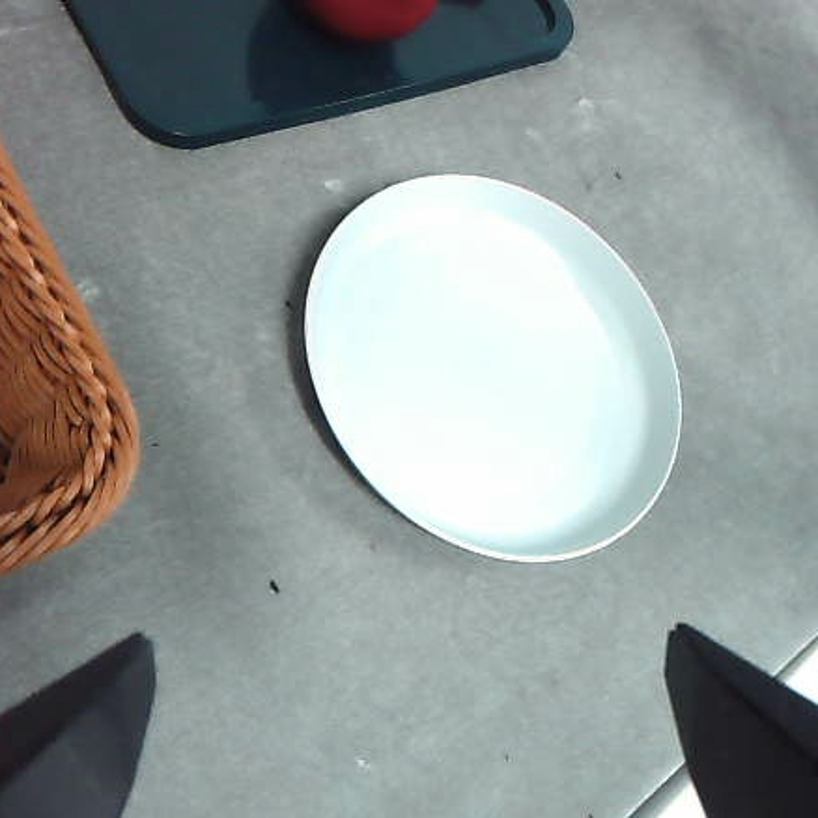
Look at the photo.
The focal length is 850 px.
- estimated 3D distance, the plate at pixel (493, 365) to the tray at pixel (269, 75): 0.173 m.
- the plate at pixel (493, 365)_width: 0.188 m.
